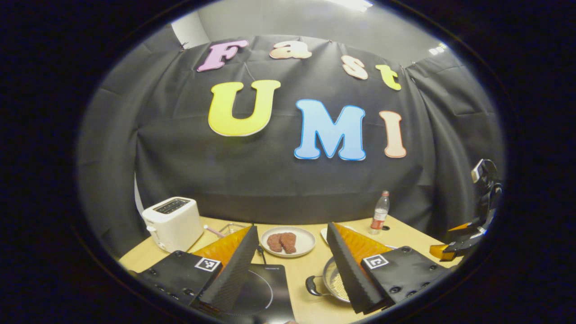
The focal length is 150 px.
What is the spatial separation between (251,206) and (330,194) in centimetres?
38.8

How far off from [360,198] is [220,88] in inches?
39.49

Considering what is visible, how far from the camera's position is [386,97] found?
0.698 m

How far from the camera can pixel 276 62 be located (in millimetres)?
651

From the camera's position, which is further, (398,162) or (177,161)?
(398,162)

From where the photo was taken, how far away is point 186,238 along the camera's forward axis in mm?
337

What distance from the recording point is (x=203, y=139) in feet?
1.908

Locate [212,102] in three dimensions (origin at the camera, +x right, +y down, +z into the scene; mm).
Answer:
(-381, -354, 590)

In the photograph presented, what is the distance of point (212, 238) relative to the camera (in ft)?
1.481

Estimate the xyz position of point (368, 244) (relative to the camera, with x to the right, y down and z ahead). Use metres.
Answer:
(0.065, 0.074, 0.086)

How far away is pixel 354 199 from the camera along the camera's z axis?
680 mm

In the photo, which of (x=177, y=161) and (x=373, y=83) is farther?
(x=373, y=83)

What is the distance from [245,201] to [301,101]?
1.988ft

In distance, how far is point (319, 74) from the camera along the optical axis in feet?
2.181

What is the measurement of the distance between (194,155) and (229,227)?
40.5cm

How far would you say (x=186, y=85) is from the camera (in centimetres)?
58.5

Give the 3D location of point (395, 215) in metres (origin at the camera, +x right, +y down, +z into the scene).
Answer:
(0.752, 0.407, 0.736)

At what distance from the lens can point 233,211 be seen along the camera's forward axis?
638 mm

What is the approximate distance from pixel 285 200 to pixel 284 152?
0.253m

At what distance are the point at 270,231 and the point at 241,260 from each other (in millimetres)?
515
